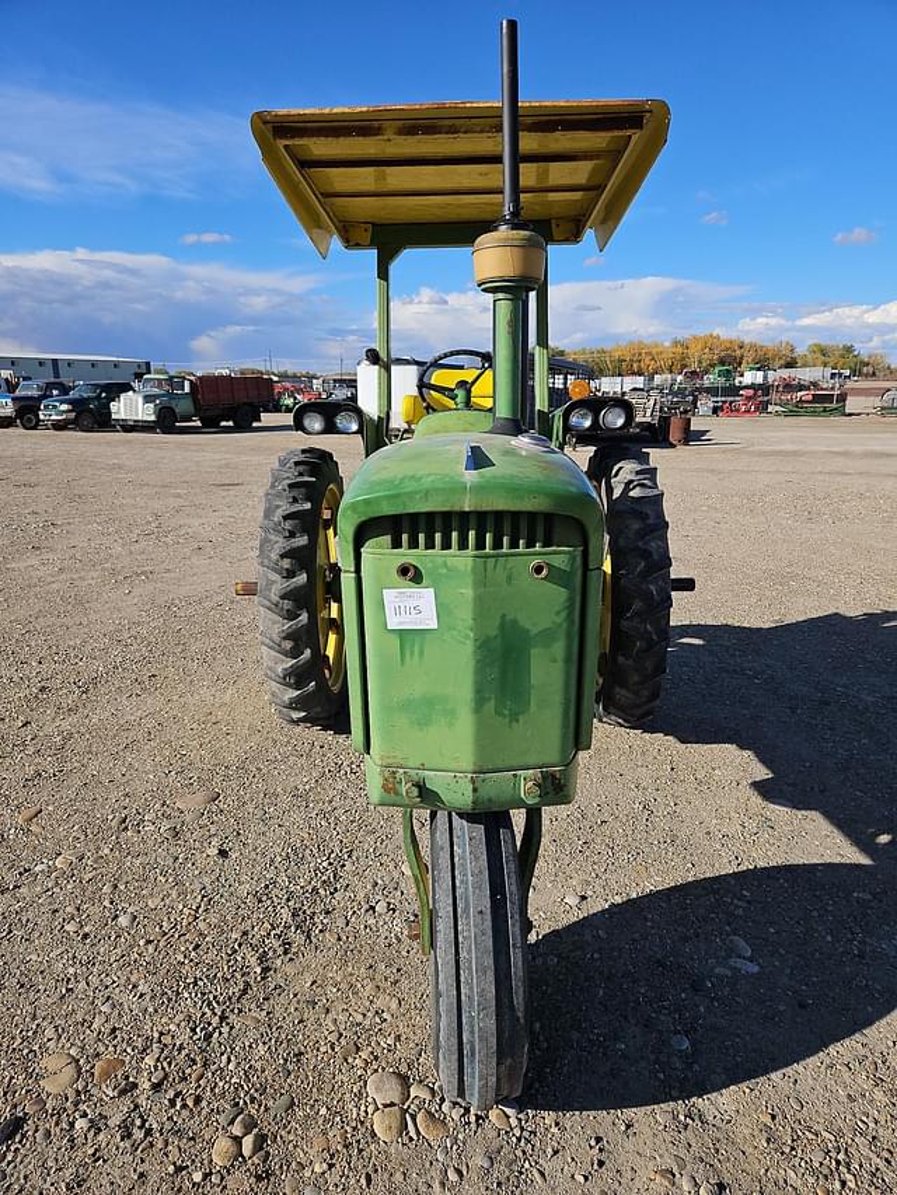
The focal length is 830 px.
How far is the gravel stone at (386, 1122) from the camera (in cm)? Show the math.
Endpoints: (388, 1106), (388, 1144)
True size ≈ 9.2 cm
Size in the image = 1144 - 1106 = 38 px
Depth = focal length · true size / size in the image = 830 · 9.2 / 38 = 200.9 cm
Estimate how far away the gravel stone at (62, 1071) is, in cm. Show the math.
Endpoints: (60, 1052), (60, 1095)
True size ≈ 11.2 cm
Size in the image = 1095 - 1052 = 43 px
Depth = focal length · true size / size in the image = 830 · 11.2 / 43 = 216.2 cm
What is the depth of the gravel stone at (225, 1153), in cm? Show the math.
Endpoints: (225, 1134), (225, 1167)
True size ≈ 7.8 cm
Size in the image = 1167 - 1134 = 33 px
Depth = focal length · true size / size in the image = 830 · 7.8 / 33 = 196.2 cm
